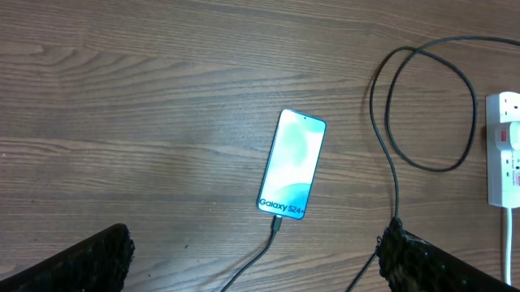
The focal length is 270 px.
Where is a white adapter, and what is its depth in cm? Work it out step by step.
Pixel: (502, 102)
Edge pixels: (502, 92), (502, 206)
Apparent size = 206 - 92 = 114 px
Real size ≈ 20.3 cm
Depth = focal length * real size / apparent size = 270 * 20.3 / 114 = 48.1 cm
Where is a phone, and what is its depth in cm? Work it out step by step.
Pixel: (301, 130)
Edge pixels: (279, 214), (304, 114)
Apparent size = sqrt((304 - 279)^2 + (214 - 114)^2) = 103 px
Real size ≈ 15.7 cm
Depth = focal length * real size / apparent size = 270 * 15.7 / 103 = 41.2 cm
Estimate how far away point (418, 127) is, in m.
0.459
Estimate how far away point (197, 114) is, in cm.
38.4
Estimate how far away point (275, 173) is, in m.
0.397
